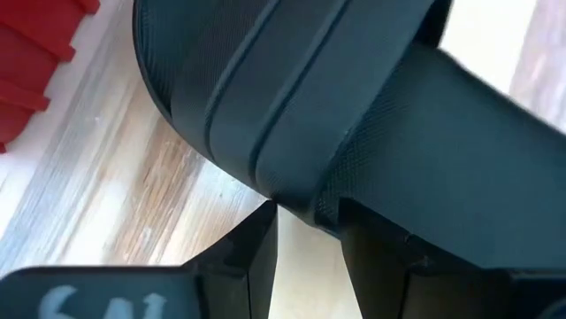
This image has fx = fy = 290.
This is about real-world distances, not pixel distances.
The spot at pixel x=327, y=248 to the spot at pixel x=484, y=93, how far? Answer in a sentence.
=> distance from the spot at pixel x=327, y=248 to the spot at pixel x=484, y=93 is roughly 12 centimeters
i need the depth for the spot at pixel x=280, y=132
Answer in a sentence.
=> Looking through the camera, the spot at pixel x=280, y=132 is about 10 centimeters away.
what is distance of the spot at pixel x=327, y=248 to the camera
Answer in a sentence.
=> The camera sees the spot at pixel x=327, y=248 at a depth of 15 centimeters.
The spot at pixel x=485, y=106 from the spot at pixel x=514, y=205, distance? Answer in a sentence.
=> Measured point to point, the spot at pixel x=485, y=106 and the spot at pixel x=514, y=205 are 5 centimeters apart.
